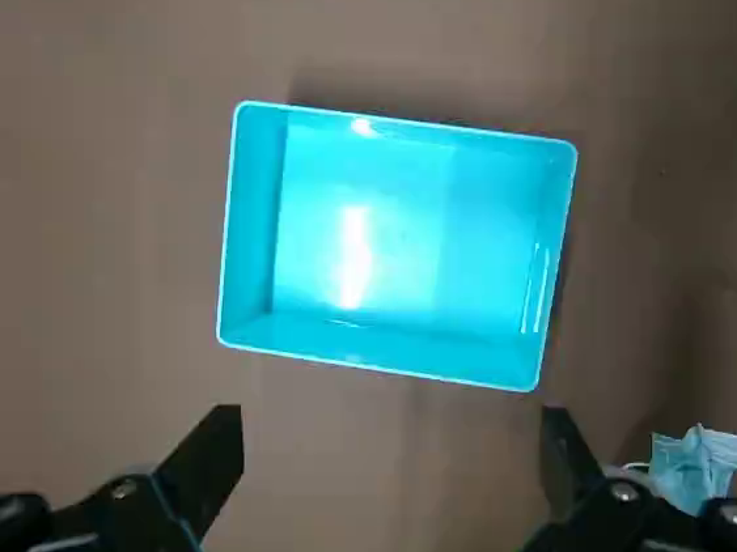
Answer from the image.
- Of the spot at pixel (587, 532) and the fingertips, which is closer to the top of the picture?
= The fingertips.
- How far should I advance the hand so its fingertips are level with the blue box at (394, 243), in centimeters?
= 43
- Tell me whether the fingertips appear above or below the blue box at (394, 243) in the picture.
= Below.
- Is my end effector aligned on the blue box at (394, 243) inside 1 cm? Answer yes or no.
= No.
